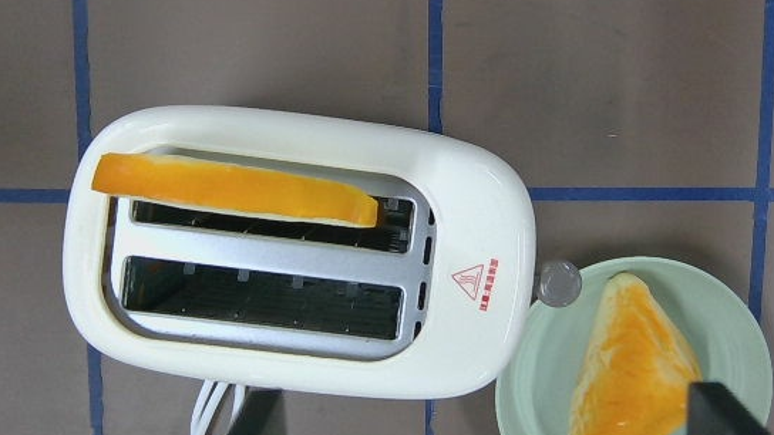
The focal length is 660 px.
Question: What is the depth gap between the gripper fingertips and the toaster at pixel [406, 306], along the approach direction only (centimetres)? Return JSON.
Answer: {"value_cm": 15.1}

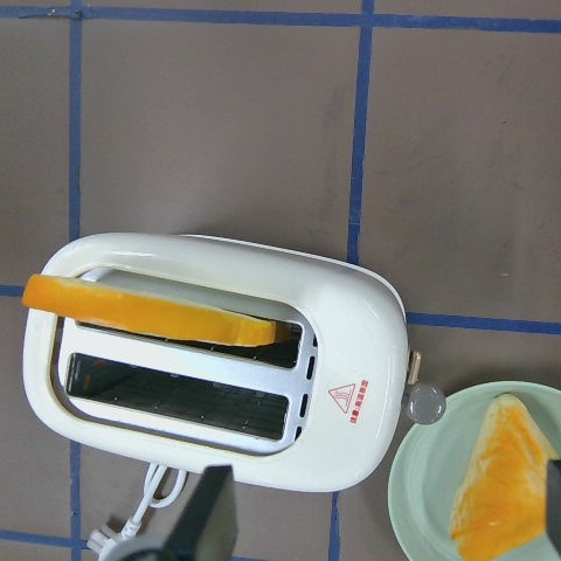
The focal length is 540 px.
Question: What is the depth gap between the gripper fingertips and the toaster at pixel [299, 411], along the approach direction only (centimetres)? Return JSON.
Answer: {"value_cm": 14.4}

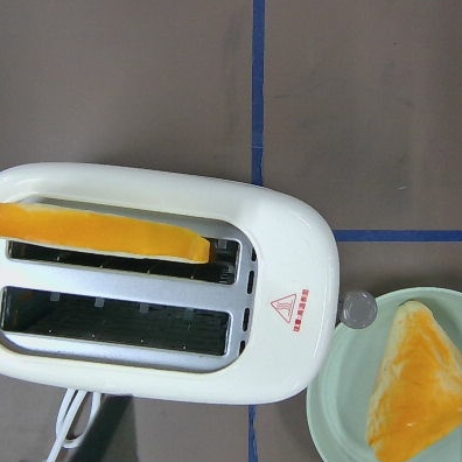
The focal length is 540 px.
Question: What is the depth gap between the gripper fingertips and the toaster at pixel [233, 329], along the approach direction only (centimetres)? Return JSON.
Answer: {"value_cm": 15.0}

